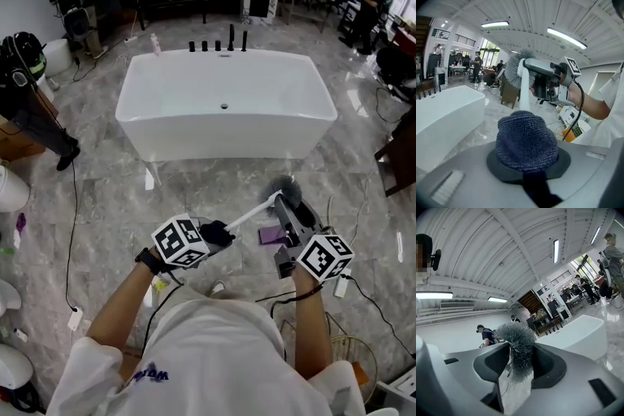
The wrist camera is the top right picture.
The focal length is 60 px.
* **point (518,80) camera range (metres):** 0.159
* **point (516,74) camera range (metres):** 0.153
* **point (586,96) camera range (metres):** 0.152
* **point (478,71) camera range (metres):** 2.457
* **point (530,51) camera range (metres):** 0.142
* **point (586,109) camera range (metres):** 0.161
